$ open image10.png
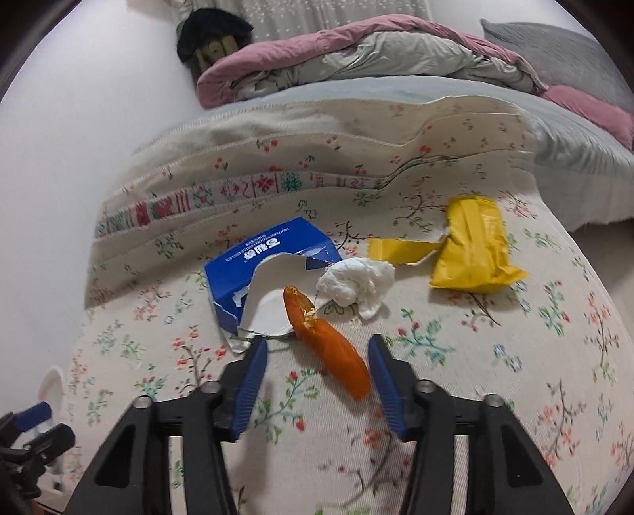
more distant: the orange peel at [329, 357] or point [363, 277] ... Point [363, 277].
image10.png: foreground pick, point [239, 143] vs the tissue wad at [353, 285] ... The tissue wad at [353, 285].
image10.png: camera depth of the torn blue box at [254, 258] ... 166 mm.
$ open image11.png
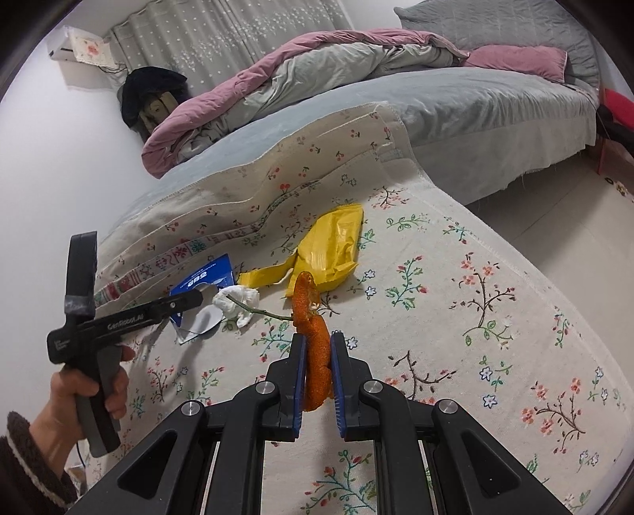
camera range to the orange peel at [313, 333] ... 112 mm.
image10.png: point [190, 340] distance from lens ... 167 mm.
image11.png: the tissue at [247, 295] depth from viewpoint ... 217 mm.
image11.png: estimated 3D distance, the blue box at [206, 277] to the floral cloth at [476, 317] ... 258 mm.
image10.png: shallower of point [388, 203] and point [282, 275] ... Point [282, 275].
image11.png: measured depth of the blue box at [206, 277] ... 249 mm.
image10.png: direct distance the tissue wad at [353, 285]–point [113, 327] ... 258 mm.
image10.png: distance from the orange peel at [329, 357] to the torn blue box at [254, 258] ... 86 mm.
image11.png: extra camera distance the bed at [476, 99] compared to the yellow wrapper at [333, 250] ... 38 mm.
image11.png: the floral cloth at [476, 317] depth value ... 146 mm.
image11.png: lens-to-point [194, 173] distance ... 339 mm.
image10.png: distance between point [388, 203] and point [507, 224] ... 123 mm.
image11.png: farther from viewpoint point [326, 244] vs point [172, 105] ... Point [172, 105].
